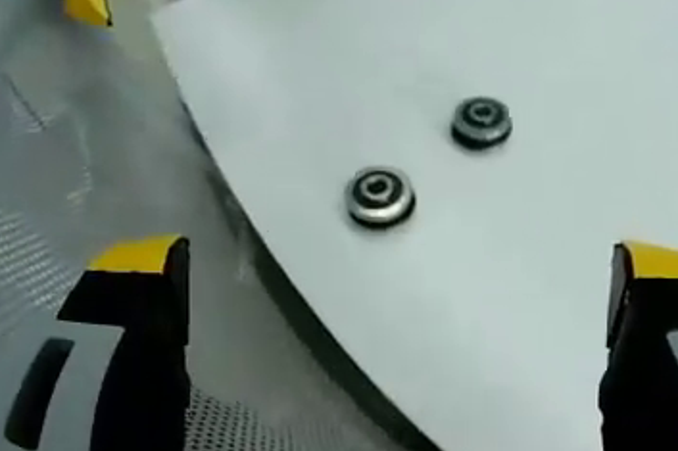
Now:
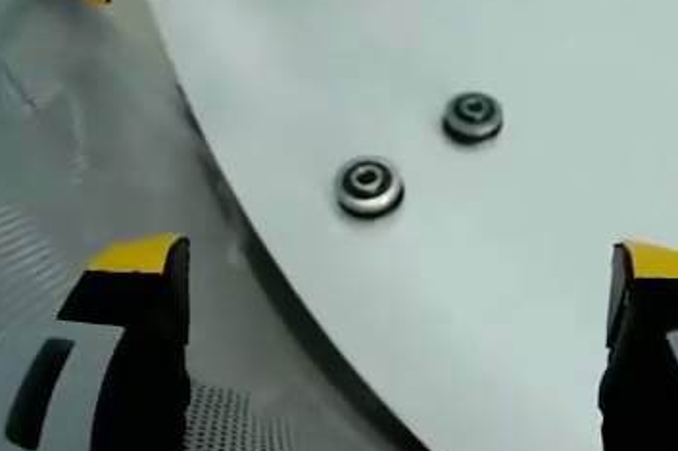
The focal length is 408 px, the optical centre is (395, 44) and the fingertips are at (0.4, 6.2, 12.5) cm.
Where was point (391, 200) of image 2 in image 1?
[402, 209]
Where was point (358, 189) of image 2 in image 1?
[368, 198]
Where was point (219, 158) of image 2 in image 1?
[226, 173]
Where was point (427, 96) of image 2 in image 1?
[434, 104]
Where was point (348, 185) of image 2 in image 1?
[359, 195]
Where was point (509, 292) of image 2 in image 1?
[524, 298]
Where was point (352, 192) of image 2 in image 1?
[363, 203]
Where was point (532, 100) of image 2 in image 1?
[538, 104]
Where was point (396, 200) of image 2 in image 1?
[407, 209]
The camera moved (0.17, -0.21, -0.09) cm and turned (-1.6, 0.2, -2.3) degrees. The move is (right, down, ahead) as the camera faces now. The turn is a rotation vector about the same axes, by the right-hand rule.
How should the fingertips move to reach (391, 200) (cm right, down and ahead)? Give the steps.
Match in image 1: (402, 209)
Lens distortion: small
With the camera's turn undone = (402, 209) rotated by (1.6, -0.2, 2.3) degrees = (394, 196)
Shift in y = 196 - 200 = -4 px, too small to triangulate
Depth by eye ≈ 23.1 cm
Right of the camera ≈ -0.3 cm
Down from the camera ≈ 9.3 cm
Offset = (right, down, depth) - fingertips = (-0.3, 9.3, 23.1) - (0.4, 6.2, 12.5) = (-0.7, 3.1, 10.6) cm
Between the fingers? no
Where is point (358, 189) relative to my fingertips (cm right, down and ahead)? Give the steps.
Match in image 1: (368, 198)
Lens distortion: small
With the camera's turn undone = (368, 198) rotated by (1.6, -0.2, 2.3) degrees = (361, 184)
Shift in y = 184 - 189 = -5 px, too small to triangulate
Depth by eye ≈ 23.2 cm
Right of the camera ≈ -2.2 cm
Down from the camera ≈ 8.6 cm
Offset = (right, down, depth) - fingertips = (-2.2, 8.6, 23.2) - (0.4, 6.2, 12.5) = (-2.6, 2.4, 10.7) cm
Between the fingers? no
